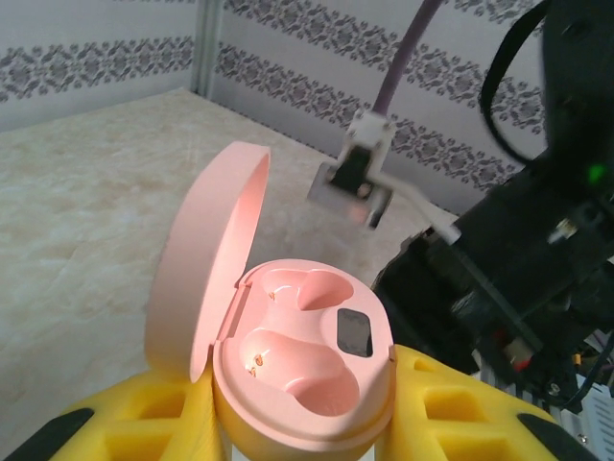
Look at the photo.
With the pink case at x=303, y=371 as zero, what's the depth of the spot at x=84, y=203?
Approx. 38.2 cm

The spot at x=457, y=112 — depth?
Approx. 69.5 cm

Depth of the spot at x=173, y=181 from the viewer?
Approx. 55.1 cm

In this picture, how far from the camera is the spot at x=190, y=49?
Approx. 81.9 cm

